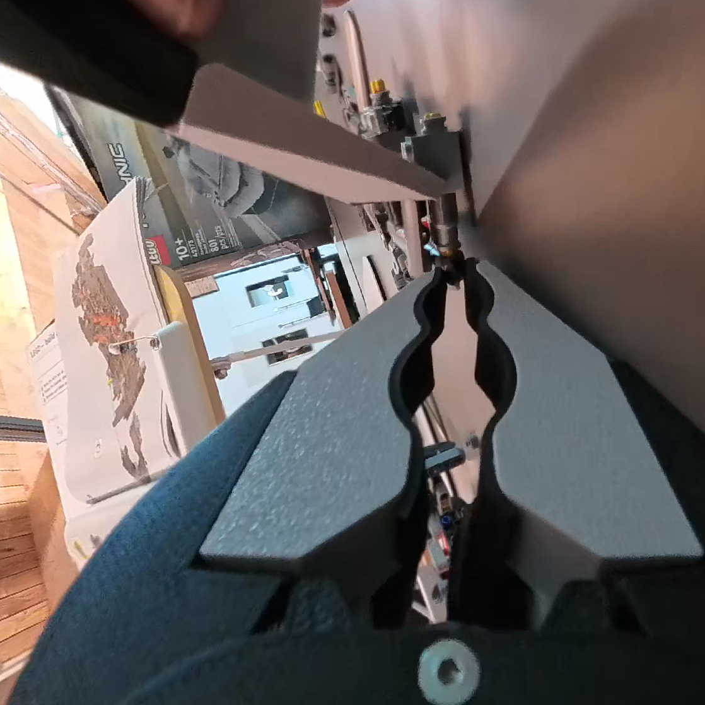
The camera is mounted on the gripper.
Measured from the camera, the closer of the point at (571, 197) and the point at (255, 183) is the point at (571, 197).
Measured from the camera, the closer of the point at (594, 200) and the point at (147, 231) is the point at (594, 200).
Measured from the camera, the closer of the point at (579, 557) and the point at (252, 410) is the point at (579, 557).
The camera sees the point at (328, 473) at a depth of 7.8 centimeters.
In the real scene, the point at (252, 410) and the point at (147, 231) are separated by 69.0 centimeters, point to point.
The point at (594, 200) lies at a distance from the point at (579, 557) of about 5.8 centimeters.
